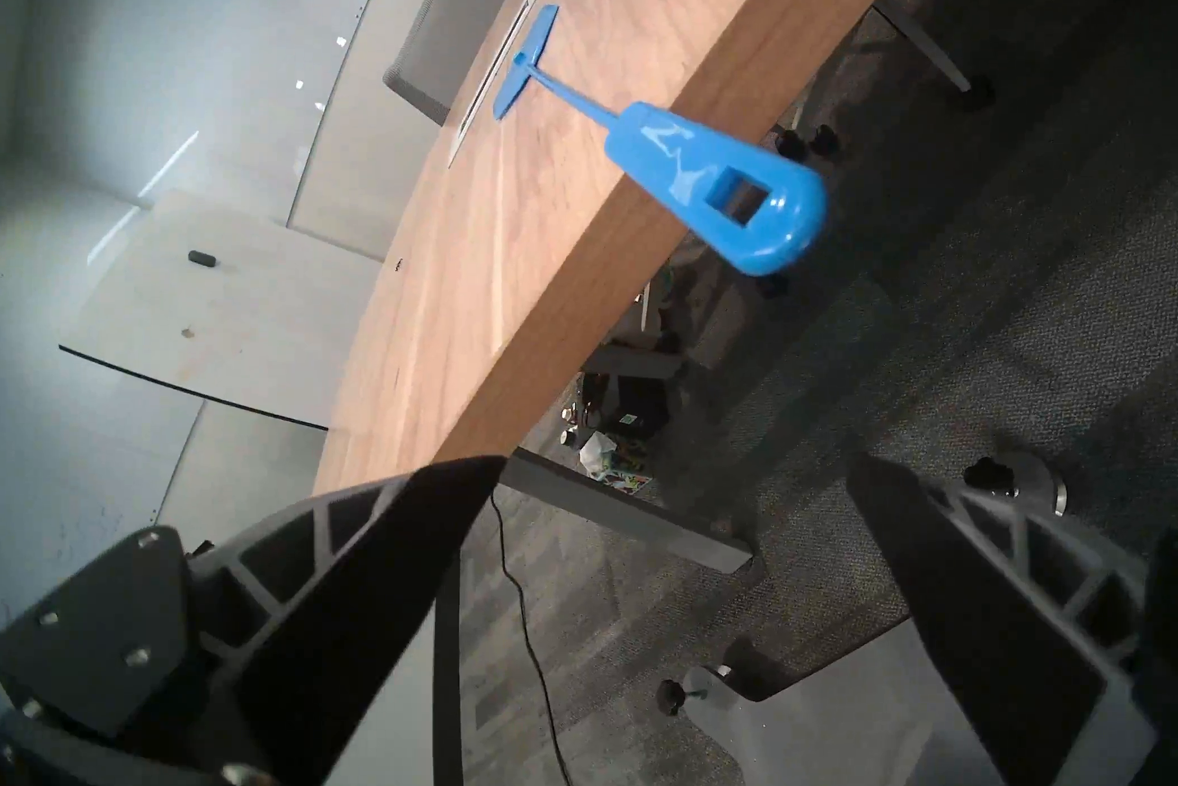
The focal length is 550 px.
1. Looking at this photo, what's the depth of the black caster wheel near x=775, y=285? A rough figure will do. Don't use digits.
forty-eight inches
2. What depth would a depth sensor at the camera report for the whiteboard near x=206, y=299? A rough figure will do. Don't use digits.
eighty-six inches
